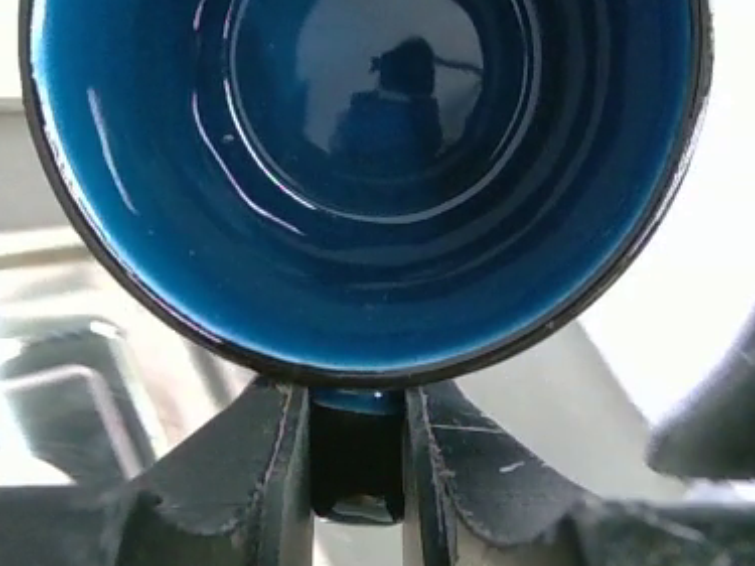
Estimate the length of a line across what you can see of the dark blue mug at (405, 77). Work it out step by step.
Physical size ≈ 8.5 cm
Edge pixels: (25, 77), (707, 77)
Size in pixels = 707 - 25 = 682 px
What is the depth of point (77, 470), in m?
0.416
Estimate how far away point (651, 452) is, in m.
0.229
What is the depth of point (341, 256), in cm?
13.9
